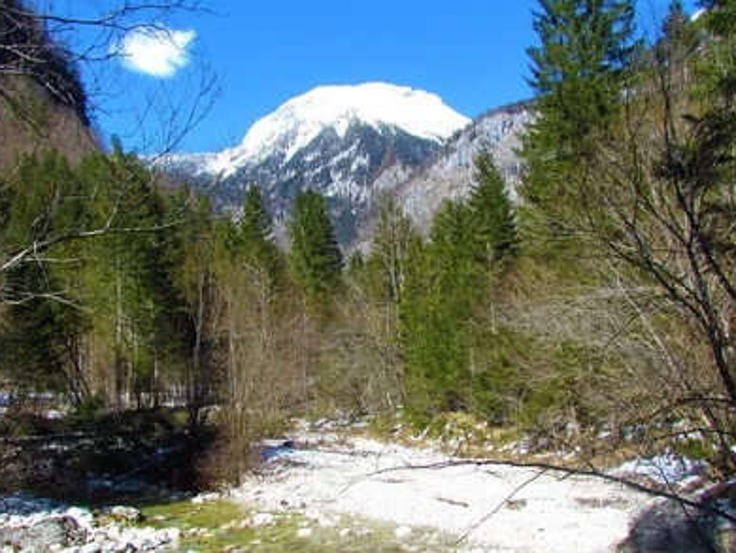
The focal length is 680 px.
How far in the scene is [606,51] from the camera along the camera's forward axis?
18.3 meters

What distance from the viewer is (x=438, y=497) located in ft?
38.7

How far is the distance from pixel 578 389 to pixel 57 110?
12.4 metres

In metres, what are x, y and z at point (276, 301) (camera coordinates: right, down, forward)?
(-3.66, 1.01, 27.18)

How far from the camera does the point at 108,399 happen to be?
26.6m

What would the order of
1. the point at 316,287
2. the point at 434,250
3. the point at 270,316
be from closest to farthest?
the point at 270,316 → the point at 434,250 → the point at 316,287

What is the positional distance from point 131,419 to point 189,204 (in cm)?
1530

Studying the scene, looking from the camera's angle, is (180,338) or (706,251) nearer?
(706,251)

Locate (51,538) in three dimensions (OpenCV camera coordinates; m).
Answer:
(-4.38, 3.63, 9.18)

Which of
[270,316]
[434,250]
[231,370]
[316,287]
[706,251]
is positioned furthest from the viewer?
[316,287]

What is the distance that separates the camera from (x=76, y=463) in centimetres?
1483

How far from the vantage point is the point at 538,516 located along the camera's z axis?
9.82 m

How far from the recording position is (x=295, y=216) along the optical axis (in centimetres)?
4182

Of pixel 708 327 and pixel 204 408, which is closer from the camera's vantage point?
pixel 708 327

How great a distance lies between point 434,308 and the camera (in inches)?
913

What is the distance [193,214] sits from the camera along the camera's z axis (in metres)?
3.06

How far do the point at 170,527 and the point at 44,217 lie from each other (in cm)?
871

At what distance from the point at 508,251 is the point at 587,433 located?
1275cm

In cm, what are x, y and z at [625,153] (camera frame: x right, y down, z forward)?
(104, -49, 281)

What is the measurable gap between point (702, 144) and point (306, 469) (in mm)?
13737

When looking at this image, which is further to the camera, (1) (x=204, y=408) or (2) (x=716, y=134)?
(1) (x=204, y=408)

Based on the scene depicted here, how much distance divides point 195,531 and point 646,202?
9.49 meters

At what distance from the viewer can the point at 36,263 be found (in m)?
2.98
